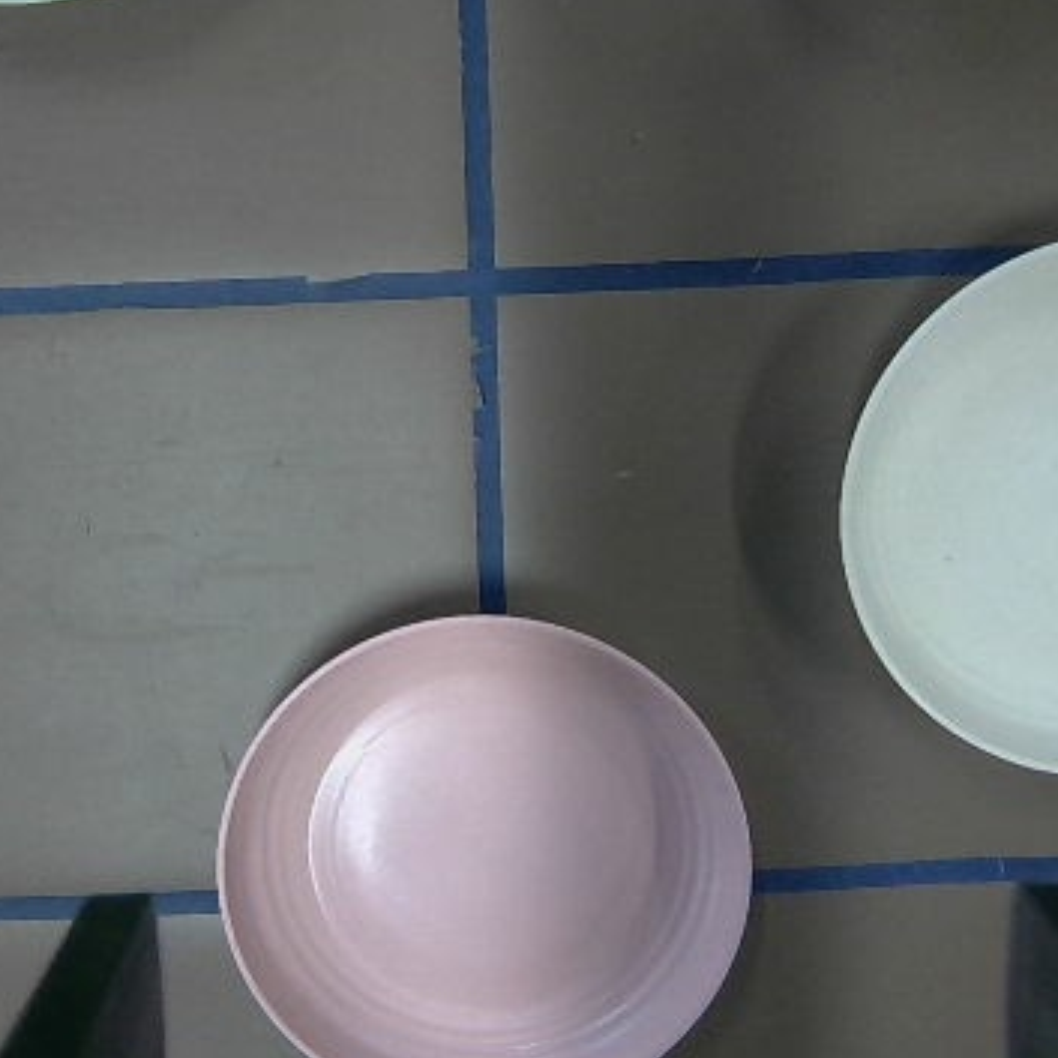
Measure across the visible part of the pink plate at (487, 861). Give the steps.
Actual span ~ 20.6 cm
Edge pixels: (220, 830), (748, 905)
Span in the image = sqrt((748 - 220)**2 + (905 - 830)**2) = 533 px
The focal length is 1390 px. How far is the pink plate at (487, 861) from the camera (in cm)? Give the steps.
Distance = focal length * actual span / span in the image = 1390 * 20.6 / 533 = 53.7 cm
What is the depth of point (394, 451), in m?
0.524
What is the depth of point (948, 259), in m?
0.512
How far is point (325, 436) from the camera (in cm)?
52.3
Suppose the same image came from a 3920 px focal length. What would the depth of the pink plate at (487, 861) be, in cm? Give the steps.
Distance = focal length * actual span / span in the image = 3920 * 20.6 / 533 = 151.5 cm
